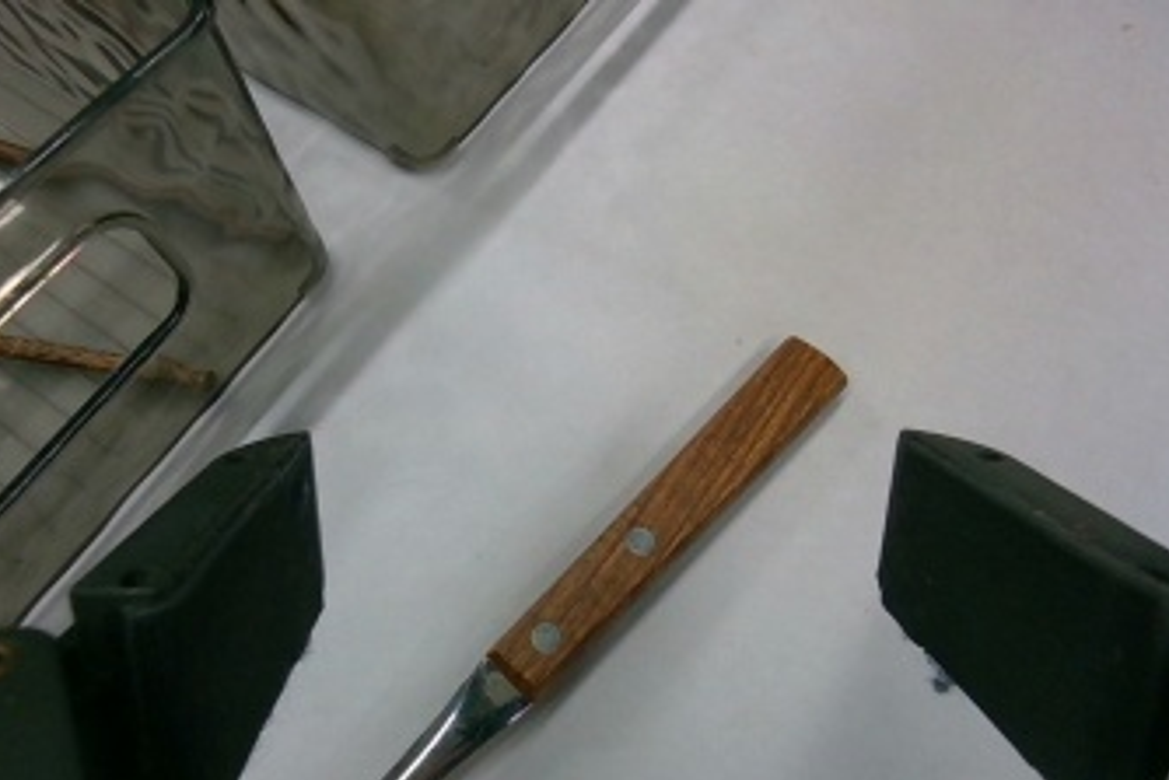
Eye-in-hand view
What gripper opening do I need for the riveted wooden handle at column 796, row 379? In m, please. Around 0.013 meters, I'd say.
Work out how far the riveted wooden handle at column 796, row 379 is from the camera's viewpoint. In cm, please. Roughly 16.6 centimeters from the viewpoint.
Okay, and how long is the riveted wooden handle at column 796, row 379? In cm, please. Roughly 9.6 centimeters.
